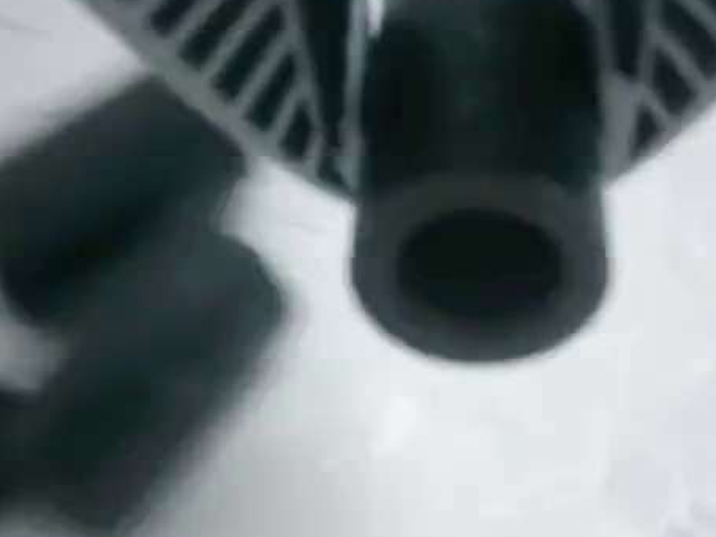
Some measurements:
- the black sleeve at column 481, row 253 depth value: 8.1 cm
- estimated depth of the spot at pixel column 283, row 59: 7.3 cm
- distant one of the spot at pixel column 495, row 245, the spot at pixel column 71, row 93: the spot at pixel column 71, row 93
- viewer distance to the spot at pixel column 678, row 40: 6.8 cm
